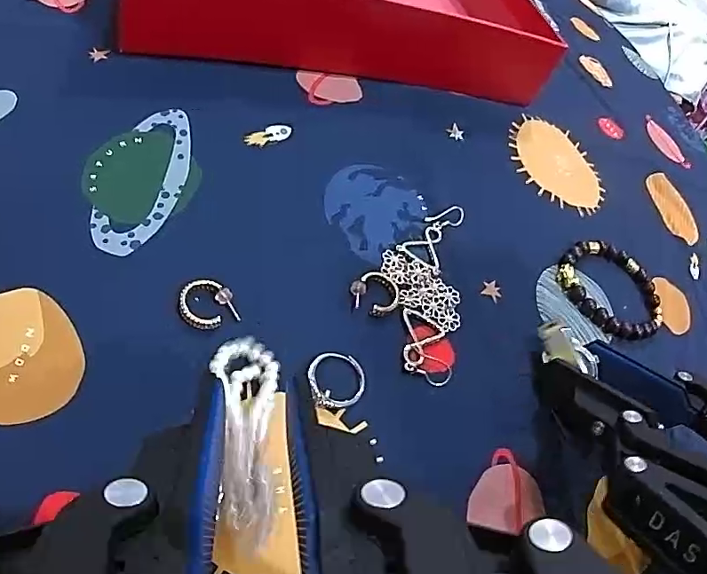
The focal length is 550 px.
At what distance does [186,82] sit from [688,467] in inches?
9.97

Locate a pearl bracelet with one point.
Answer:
(247, 434)

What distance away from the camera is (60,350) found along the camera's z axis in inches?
6.07

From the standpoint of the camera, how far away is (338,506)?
0.265 ft

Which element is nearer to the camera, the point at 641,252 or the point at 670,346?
the point at 670,346

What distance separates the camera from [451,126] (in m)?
0.281

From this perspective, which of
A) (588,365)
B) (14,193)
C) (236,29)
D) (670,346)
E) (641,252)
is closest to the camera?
(14,193)

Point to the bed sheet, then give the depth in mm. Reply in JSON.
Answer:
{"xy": [41, 168], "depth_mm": 183}

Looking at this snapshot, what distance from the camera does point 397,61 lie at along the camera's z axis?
0.269 m

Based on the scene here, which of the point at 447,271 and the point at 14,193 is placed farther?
the point at 447,271

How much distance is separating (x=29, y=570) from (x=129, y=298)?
122mm

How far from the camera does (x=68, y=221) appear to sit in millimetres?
177

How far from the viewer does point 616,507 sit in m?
0.136

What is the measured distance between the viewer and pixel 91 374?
0.507ft

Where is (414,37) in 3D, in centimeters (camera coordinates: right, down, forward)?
(3.5, -12.5, 25.7)

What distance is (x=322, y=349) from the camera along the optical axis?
190 millimetres

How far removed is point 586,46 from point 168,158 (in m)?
0.399

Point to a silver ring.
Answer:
(334,381)

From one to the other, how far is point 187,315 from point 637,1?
685 mm

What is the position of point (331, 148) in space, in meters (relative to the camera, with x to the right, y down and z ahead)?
(-0.009, -0.062, 0.241)

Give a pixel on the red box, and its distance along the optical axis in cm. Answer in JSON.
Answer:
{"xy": [325, 43], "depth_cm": 25.0}
